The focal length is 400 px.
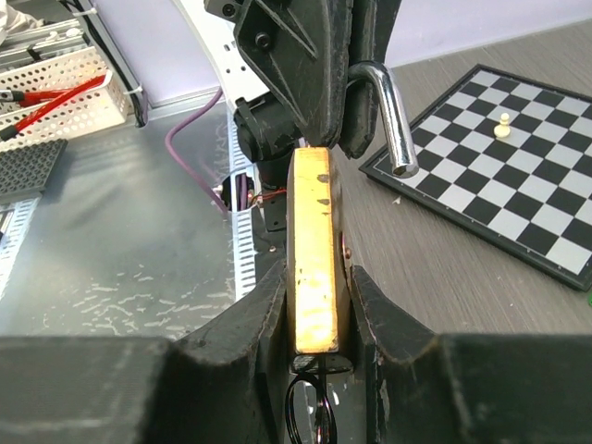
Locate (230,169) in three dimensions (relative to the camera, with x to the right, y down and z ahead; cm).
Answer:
(-10.2, -8.3, 64.9)

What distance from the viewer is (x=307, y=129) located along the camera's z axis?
154 millimetres

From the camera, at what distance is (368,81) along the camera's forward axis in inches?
5.67

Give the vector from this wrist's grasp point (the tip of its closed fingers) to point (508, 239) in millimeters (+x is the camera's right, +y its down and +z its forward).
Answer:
(236, 2, 292)

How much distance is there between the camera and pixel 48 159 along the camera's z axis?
739mm

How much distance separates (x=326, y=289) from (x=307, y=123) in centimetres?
8.8

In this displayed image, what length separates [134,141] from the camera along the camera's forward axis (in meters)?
0.76

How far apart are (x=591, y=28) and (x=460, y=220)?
0.54m

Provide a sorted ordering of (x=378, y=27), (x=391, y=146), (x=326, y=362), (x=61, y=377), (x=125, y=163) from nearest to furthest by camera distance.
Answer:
1. (x=61, y=377)
2. (x=326, y=362)
3. (x=391, y=146)
4. (x=378, y=27)
5. (x=125, y=163)

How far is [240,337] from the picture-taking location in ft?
0.26

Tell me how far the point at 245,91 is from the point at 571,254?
0.42 m

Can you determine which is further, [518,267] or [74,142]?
[74,142]

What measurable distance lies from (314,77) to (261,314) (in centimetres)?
9.6

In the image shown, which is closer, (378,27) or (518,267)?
(378,27)

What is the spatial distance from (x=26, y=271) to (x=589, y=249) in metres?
0.73

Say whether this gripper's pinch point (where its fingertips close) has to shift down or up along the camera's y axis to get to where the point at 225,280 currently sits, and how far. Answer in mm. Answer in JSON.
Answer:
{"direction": "down", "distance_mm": 57}

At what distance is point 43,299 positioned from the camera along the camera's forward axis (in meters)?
0.56

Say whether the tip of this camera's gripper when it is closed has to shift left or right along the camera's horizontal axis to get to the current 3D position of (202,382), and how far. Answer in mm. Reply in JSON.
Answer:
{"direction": "left", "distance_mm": 21}

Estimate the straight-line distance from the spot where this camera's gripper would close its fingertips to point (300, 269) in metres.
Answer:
0.06

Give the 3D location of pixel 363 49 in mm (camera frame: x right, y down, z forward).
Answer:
(26, -66, 152)

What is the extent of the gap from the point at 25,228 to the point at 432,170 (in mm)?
632

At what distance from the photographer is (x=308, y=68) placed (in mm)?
155

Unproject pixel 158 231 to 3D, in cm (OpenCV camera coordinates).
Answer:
(-19.8, 1.4, 59.7)

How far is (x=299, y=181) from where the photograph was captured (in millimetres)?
96

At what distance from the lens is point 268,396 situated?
0.285ft

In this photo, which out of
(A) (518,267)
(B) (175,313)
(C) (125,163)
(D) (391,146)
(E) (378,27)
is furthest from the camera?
(C) (125,163)

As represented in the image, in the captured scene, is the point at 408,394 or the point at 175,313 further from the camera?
the point at 175,313
